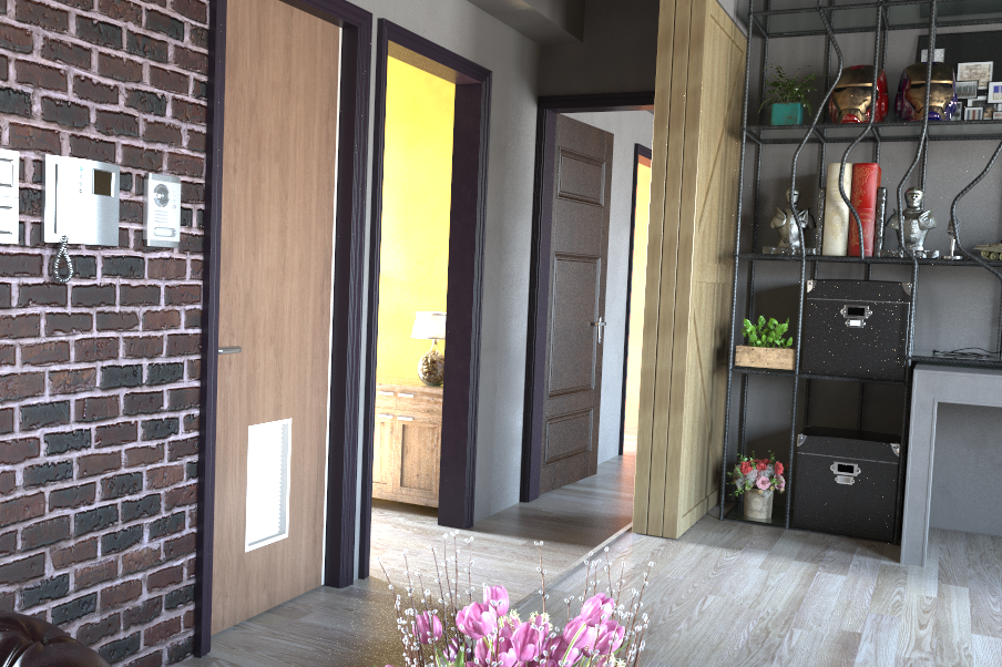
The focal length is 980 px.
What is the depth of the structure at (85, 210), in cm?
295.6
